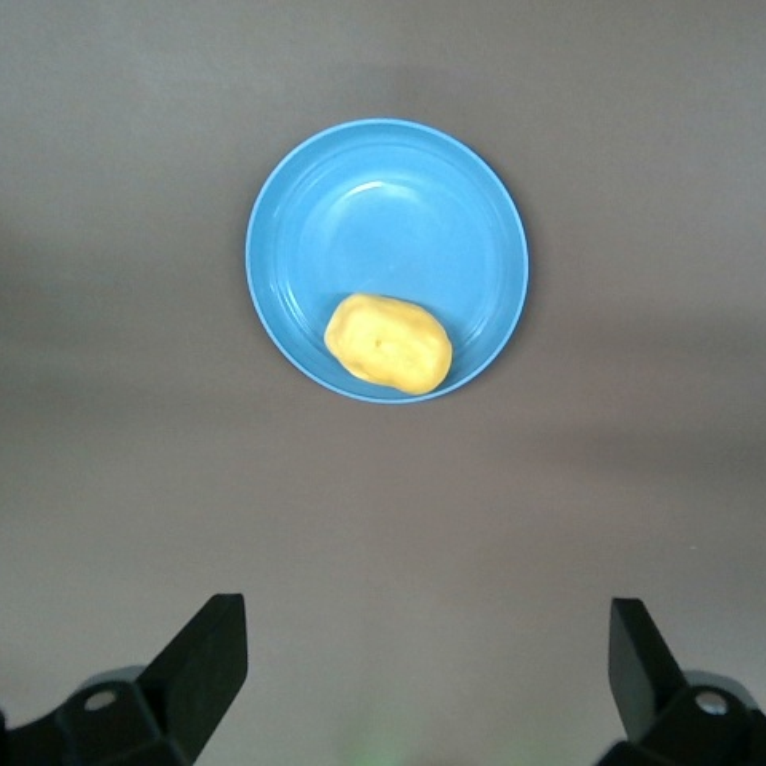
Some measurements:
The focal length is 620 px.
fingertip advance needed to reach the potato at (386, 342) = 0.264 meters.
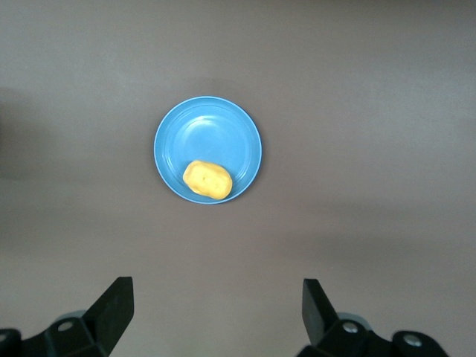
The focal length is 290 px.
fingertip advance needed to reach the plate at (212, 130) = 0.395 meters.
